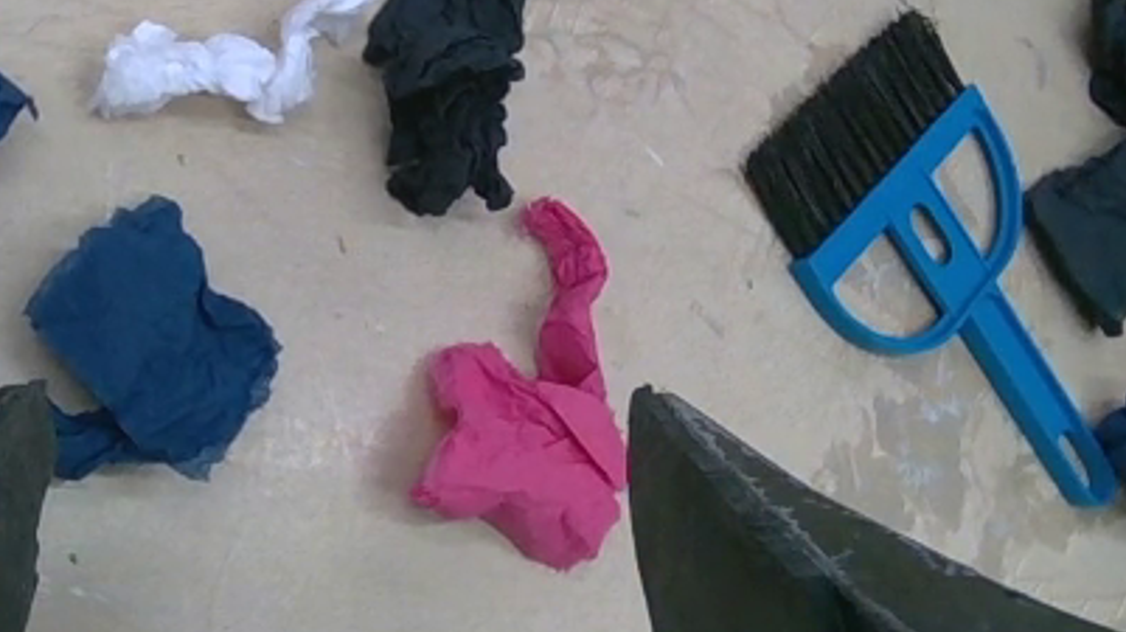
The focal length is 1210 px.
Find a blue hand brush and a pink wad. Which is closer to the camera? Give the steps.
Blue hand brush: pixel (843, 161), depth ≈ 35.1 cm
Pink wad: pixel (529, 456), depth ≈ 26.1 cm
Comparison: 26.1 < 35.1
Closer to the camera: pink wad
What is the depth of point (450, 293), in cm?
28.2
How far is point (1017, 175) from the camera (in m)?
0.390
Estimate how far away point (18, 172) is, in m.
0.242
